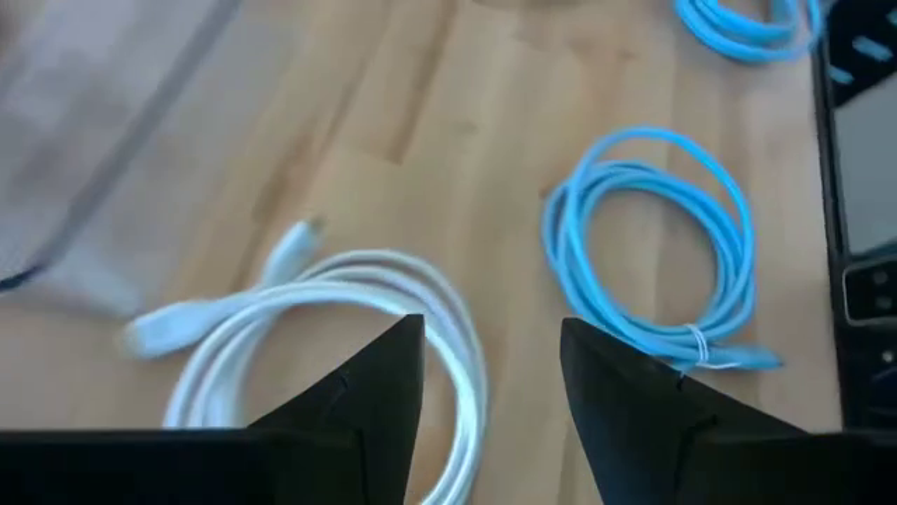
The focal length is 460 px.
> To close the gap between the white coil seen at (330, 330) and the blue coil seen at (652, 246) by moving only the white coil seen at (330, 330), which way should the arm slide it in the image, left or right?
Right.
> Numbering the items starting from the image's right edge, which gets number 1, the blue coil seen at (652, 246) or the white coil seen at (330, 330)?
The blue coil.
